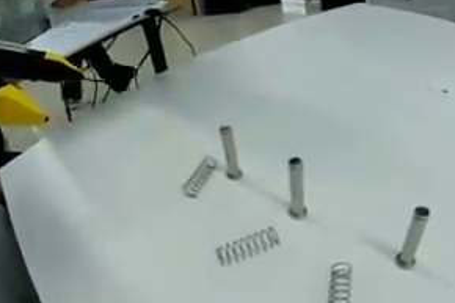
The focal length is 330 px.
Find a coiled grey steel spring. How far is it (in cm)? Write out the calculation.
Location: (259, 242)
Edges: (218, 259), (277, 234)
Apparent span = √((277 - 218)² + (259 - 234)²) = 64 px
True span ≈ 5.4 cm
Distance = focal length · true span / apparent span = 330 · 5.4 / 64 = 27.8 cm
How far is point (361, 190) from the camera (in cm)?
31.0
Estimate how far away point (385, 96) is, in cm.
45.0
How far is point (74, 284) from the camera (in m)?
0.27
